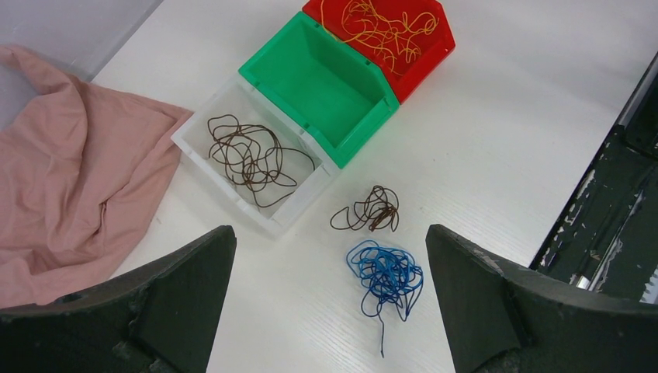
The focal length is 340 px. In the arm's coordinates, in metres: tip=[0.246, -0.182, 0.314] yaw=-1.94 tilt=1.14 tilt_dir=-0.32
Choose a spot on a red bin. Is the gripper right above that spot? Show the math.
Red bin: at (423, 71)
Spot straight below the gripper: (359, 259)
Gap right in the image ≈ 0.095 m
Gap up in the image ≈ 0.249 m
Image right, in the arm's axes = (cos(yaw), sin(yaw)) = (cos(-1.94), sin(-1.94)) = (-0.361, -0.933)
Image up, in the arm's axes = (-sin(yaw), cos(yaw)) = (0.933, -0.361)
Move = gap right · image right + gap up · image up = 0.095 · (-0.361, -0.933) + 0.249 · (0.933, -0.361) = (0.198, -0.179) m
New position = tip + move = (0.246, -0.182) + (0.198, -0.179) = (0.444, -0.361) m
Distance to move = √(0.198² + (-0.179)²) = 0.267 m
Lined up (within 0.02 m)? 0.267 ≥ 0.02, so no
